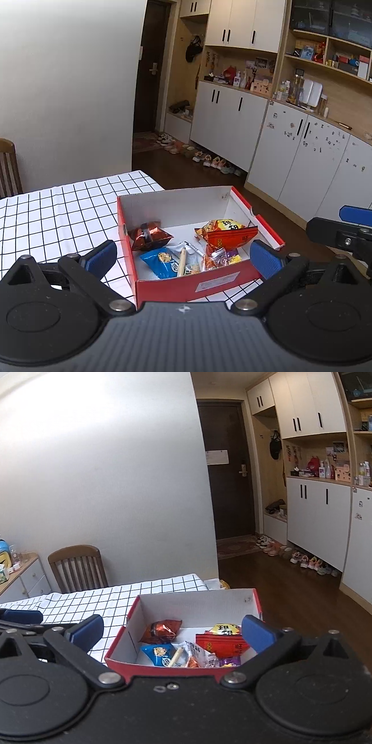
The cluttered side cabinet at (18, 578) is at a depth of 3 ft.
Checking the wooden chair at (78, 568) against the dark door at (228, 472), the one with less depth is the wooden chair.
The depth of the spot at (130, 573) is 5 ft.
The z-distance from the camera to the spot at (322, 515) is 6 ft.
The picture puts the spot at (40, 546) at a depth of 4 ft.
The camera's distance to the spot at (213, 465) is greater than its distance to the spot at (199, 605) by 7 ft.
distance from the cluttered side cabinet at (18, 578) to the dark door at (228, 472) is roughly 9 ft
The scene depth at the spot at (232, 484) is 9 ft.
